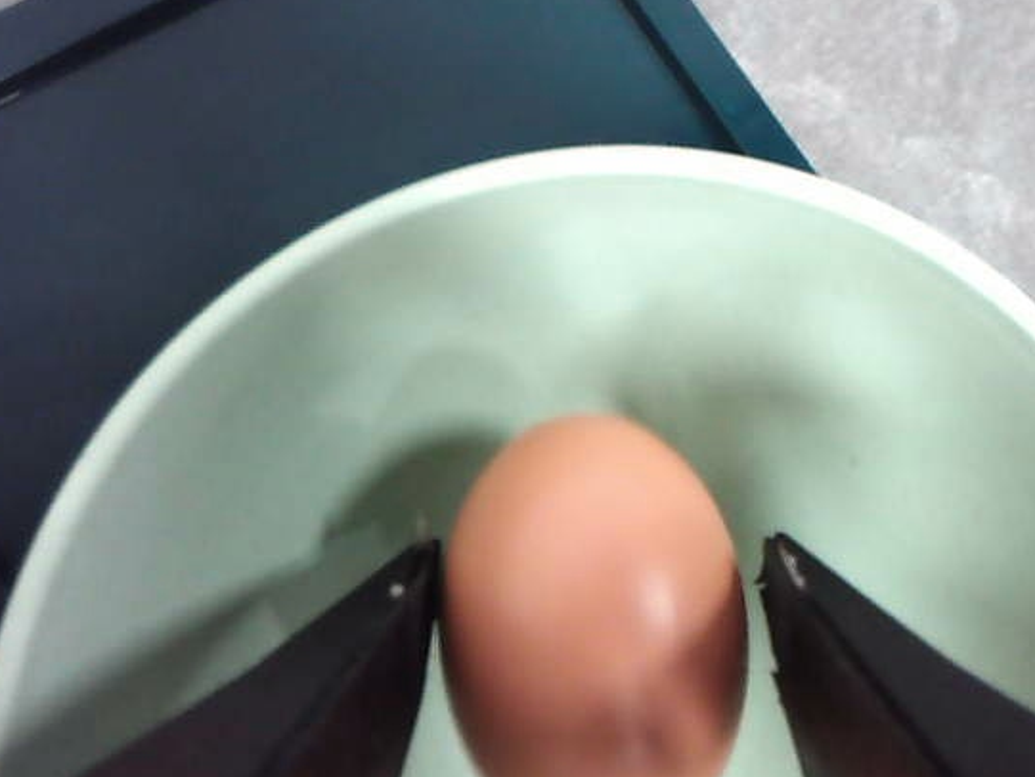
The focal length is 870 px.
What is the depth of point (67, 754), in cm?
9.2
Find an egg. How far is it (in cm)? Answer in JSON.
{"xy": [595, 619], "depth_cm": 9.9}
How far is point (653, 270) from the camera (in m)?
0.121
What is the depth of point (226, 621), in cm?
11.3
